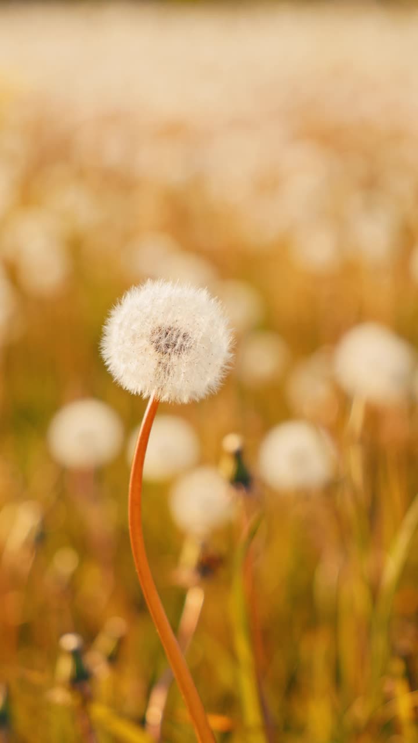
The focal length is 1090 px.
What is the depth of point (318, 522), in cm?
71.1
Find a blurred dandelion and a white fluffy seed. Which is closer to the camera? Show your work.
Blurred dandelion: at (375, 364), depth ≈ 57.8 cm
White fluffy seed: at (167, 342), depth ≈ 34.1 cm
Depths: 34.1 < 57.8
Closer: white fluffy seed
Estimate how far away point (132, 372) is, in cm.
34.1
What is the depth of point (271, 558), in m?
0.702
